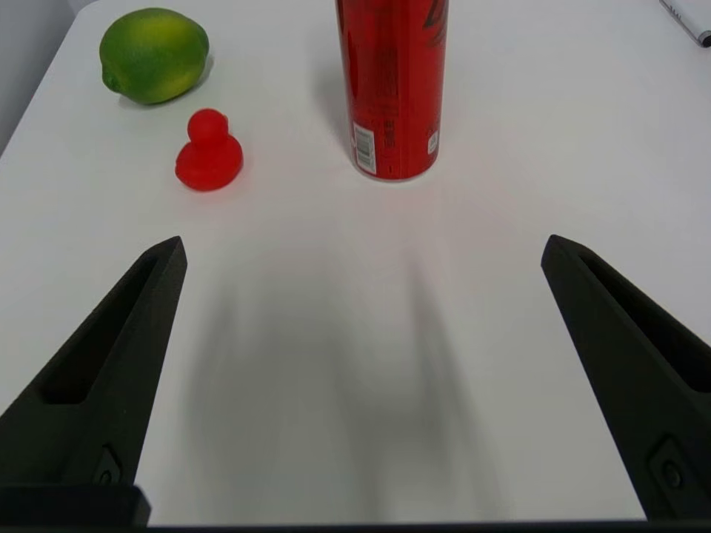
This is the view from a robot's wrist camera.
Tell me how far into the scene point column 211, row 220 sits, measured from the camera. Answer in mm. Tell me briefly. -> Point column 211, row 220 sits 308 mm from the camera.
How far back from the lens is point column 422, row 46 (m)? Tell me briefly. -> Point column 422, row 46 appears at a camera distance of 0.242 m.
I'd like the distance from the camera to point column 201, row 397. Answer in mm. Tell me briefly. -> The depth of point column 201, row 397 is 235 mm.
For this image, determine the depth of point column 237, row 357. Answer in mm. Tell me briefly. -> From where the picture was taken, point column 237, row 357 is about 247 mm away.
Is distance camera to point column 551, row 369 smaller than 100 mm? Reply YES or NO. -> NO
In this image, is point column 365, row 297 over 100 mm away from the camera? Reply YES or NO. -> YES
